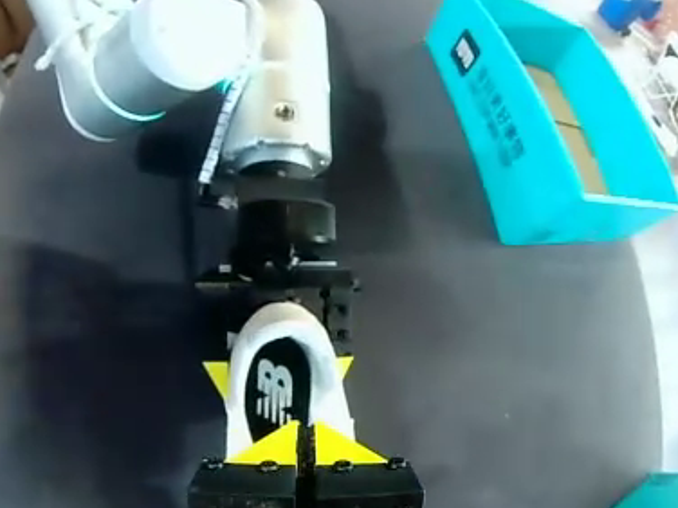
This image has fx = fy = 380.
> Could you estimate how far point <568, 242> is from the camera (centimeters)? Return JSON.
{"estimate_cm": 47}
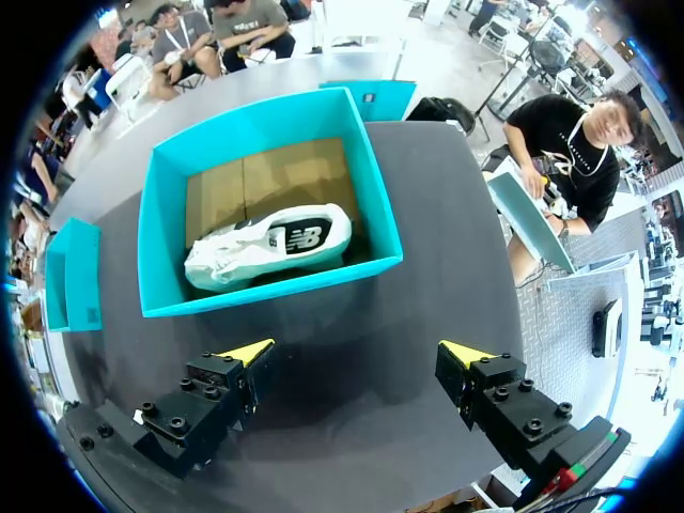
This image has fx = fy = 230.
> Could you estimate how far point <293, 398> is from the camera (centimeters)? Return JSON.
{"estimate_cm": 34}
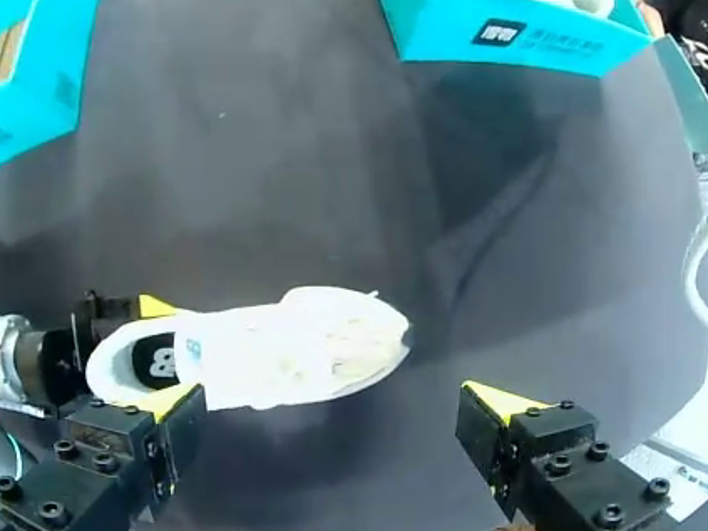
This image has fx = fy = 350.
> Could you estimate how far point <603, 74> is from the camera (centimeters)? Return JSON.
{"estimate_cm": 41}
